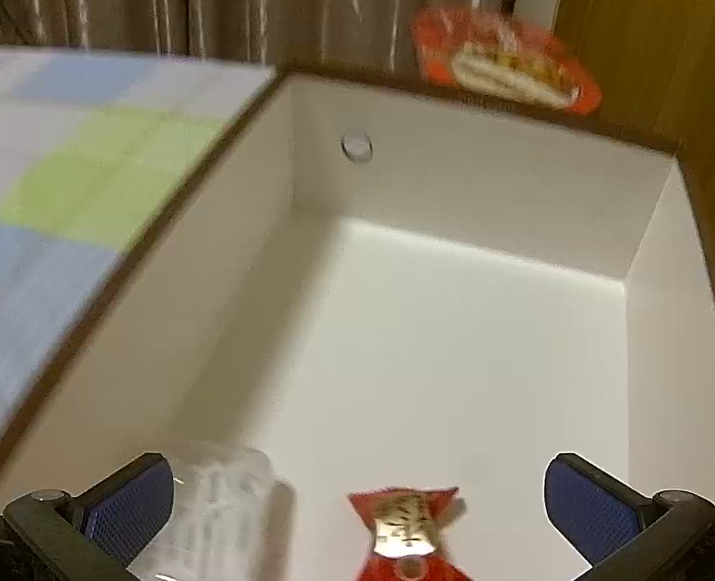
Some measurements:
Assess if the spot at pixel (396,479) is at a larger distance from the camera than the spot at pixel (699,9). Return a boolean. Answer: False
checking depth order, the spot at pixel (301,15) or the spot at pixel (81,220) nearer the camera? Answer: The spot at pixel (81,220)
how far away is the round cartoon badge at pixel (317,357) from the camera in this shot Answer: I'd need a view that shows the round cartoon badge, and this one doesn't.
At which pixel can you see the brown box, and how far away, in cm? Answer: (486,335), 35.3 centimeters
